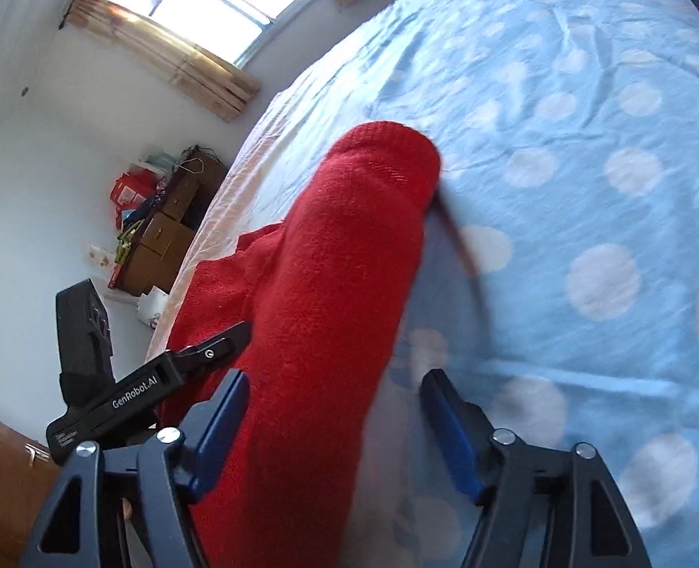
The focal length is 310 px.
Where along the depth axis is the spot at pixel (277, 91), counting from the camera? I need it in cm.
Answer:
About 184.7 cm.
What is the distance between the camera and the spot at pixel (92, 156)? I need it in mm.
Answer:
The depth is 1803 mm.
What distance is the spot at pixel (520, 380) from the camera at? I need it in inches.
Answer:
Roughly 3.6 in.
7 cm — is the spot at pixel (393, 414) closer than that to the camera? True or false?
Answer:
False.
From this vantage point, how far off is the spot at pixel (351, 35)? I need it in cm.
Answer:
90.6 cm, roughly.
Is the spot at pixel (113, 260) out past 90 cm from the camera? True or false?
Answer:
True.
